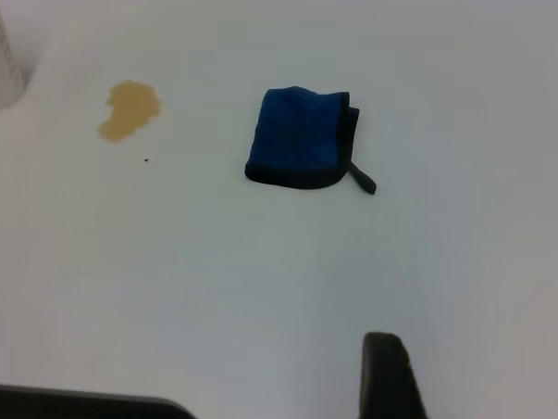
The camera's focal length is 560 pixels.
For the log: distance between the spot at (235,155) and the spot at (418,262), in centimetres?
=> In the real scene, the spot at (235,155) and the spot at (418,262) are separated by 21.9 cm, point to point.
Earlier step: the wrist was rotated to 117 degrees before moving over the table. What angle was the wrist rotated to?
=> The wrist was rotated to 117 degrees.
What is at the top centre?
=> A folded blue cloth with black edging.
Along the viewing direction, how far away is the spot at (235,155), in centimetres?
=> The distance from the camera to the spot at (235,155) comes out to 60.0 cm.
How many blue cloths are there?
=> Just one.
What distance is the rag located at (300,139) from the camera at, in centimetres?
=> The rag located at (300,139) has a depth from the camera of 58.6 cm.
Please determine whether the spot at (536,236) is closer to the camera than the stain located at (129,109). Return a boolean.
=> true
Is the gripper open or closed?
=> The gripper is open.
